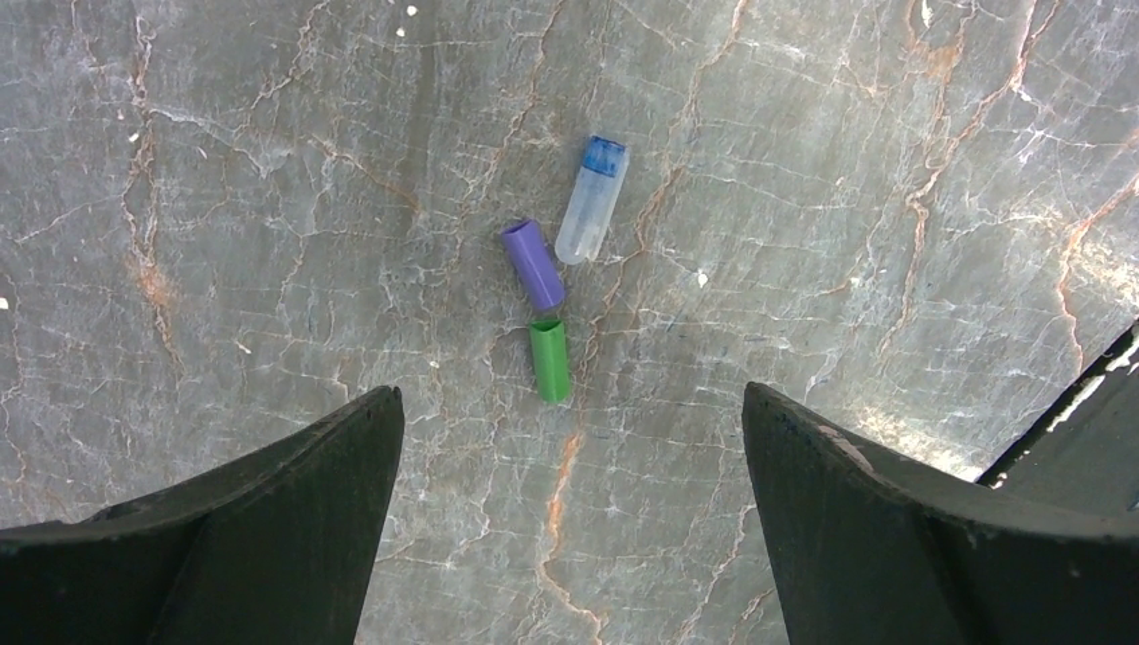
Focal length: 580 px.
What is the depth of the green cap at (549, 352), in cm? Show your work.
Real size ~ 3.3 cm
Edges: (545, 320), (556, 402)
Size in the image = sqrt((556 - 545)**2 + (402 - 320)**2) = 83 px
Distance = focal length * real size / size in the image = 580 * 3.3 / 83 = 23.1 cm
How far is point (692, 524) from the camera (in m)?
0.257
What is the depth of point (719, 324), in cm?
22.3
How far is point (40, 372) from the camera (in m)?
0.220
